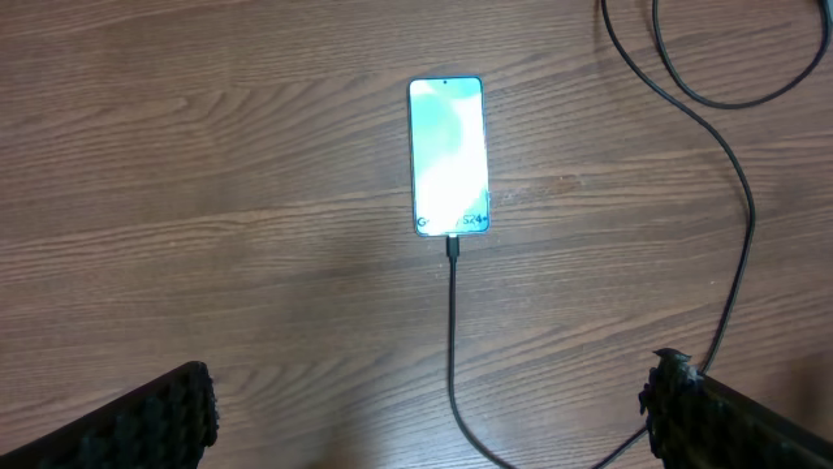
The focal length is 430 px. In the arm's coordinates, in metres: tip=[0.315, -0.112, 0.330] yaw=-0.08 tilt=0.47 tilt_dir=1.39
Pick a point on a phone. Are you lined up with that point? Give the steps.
Phone: at (448, 155)
Going straight down, the gripper lands at: (399, 272)
Offset right in the image: about 0.048 m
Offset up in the image: about 0.117 m
Image right, in the arm's axes = (cos(yaw), sin(yaw)) = (cos(-0.08), sin(-0.08)) = (0.997, -0.080)
Image up, in the arm's axes = (-sin(yaw), cos(yaw)) = (0.080, 0.997)
Move = offset right * image right + offset up * image up = 0.048 * (0.997, -0.080) + 0.117 * (0.080, 0.997) = (0.057, 0.113) m
New position = tip + move = (0.315, -0.112) + (0.057, 0.113) = (0.372, 0.001) m
Distance to move = sqrt(0.057^2 + 0.113^2) = 0.127 m
Lined up (within 0.02 m)? 0.127 >= 0.02, so no
